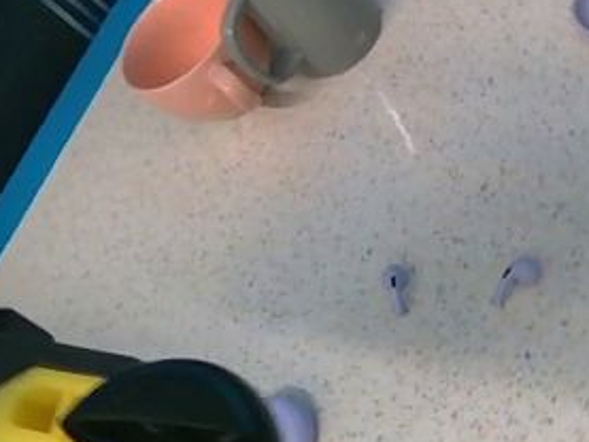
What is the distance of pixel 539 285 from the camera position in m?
0.46

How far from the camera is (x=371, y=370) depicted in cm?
49.7

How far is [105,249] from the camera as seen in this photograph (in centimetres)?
70.6

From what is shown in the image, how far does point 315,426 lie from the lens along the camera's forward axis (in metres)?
0.50

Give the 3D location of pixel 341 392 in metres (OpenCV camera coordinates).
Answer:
(0.029, 0.102, 0.502)

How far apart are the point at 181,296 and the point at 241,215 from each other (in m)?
0.07

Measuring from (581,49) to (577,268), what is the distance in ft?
0.52

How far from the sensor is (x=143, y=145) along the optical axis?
74.7cm

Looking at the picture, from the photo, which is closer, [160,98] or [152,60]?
[160,98]

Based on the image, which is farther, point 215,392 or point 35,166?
point 35,166

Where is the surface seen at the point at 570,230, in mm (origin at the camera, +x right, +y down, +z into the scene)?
(158, 6, 462)

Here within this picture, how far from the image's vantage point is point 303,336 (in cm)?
53.9

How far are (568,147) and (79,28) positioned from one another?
0.59m

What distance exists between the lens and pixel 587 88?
502mm

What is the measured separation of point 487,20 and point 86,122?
1.369 feet

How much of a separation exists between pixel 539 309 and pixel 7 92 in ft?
2.00

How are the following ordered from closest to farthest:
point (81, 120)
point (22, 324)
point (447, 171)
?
point (22, 324) < point (447, 171) < point (81, 120)

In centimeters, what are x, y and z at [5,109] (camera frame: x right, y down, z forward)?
(-28.3, -11.1, 86.1)

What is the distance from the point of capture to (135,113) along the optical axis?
2.563 feet

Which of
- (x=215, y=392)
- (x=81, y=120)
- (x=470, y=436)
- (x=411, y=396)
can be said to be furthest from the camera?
(x=81, y=120)

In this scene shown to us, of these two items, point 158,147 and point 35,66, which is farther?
point 35,66

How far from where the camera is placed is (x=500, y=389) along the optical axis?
441mm

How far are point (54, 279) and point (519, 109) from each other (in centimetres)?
41.7
